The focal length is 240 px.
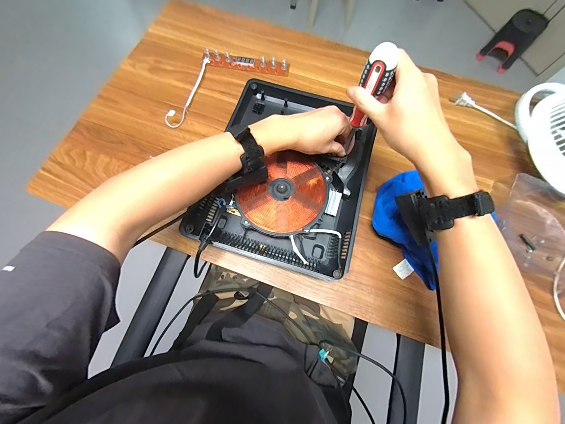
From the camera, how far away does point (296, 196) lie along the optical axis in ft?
1.331

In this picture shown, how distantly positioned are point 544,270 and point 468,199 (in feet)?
1.239

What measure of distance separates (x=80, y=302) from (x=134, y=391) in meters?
0.119

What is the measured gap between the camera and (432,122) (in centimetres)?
25.7

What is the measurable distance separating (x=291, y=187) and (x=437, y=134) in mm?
220

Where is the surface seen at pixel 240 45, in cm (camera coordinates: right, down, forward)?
(-10.5, -41.9, 60.1)

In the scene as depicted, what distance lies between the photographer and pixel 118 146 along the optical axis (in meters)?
0.503

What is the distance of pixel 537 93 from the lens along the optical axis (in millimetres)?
496

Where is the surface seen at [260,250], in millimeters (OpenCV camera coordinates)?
(-39, 66, 412)

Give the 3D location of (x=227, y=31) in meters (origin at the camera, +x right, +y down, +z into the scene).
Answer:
(-0.139, -0.459, 0.608)

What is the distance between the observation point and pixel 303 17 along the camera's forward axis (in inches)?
68.12

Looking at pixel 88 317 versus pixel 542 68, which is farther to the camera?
pixel 542 68

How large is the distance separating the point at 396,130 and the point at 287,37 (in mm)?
483

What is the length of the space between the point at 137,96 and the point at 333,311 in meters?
0.635

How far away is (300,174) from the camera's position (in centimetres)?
41.9

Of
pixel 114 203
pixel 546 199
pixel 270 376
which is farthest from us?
pixel 546 199

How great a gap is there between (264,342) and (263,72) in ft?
1.926

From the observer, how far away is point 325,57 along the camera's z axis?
58.1cm

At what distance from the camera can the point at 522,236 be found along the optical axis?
1.489 ft

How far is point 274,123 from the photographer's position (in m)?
0.336

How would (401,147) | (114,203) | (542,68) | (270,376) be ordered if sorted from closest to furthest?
(114,203) → (401,147) → (270,376) → (542,68)

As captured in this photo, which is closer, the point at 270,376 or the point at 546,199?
the point at 270,376
